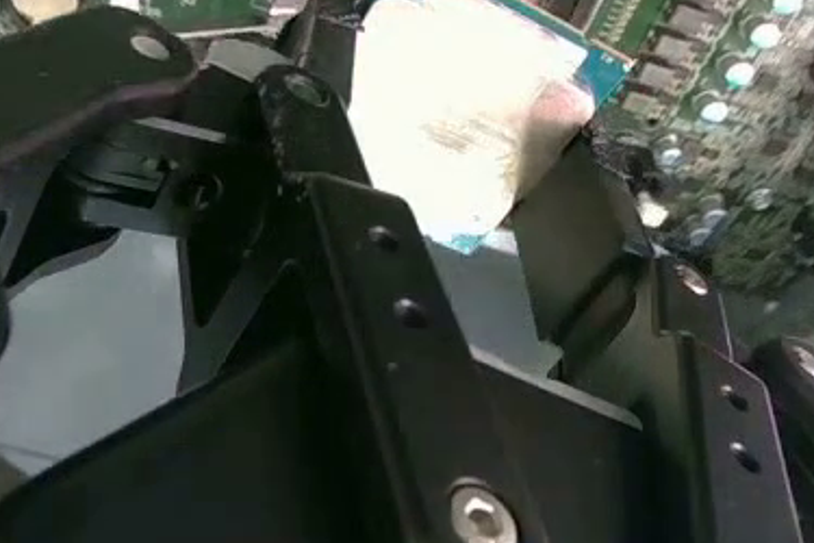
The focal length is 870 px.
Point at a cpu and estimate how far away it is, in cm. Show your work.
Location: (467, 100)
Edge pixels: (357, 37), (550, 162)
Size in the image = sqrt((550 - 357)**2 + (162 - 37)**2) = 230 px
Physical size ~ 4.0 cm
Distance from the camera = focal length * physical size / size in the image = 870 * 4.0 / 230 = 15.1 cm
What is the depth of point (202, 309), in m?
0.10
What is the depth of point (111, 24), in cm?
10.2
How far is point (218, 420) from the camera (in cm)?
6.8
